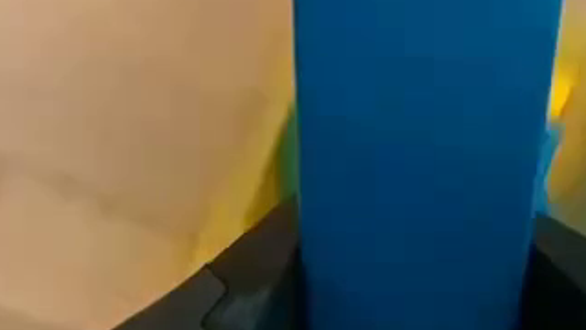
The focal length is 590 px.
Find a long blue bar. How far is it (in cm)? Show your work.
Pixel: (436, 85)
Endpoints: (299, 120), (544, 120)
Size in the image = 544 - 299 = 245 px
True size ≈ 2.9 cm
Depth = focal length * true size / size in the image = 590 * 2.9 / 245 = 7.0 cm
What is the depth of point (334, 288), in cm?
7.9
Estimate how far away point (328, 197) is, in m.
0.075
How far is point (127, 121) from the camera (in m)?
0.190
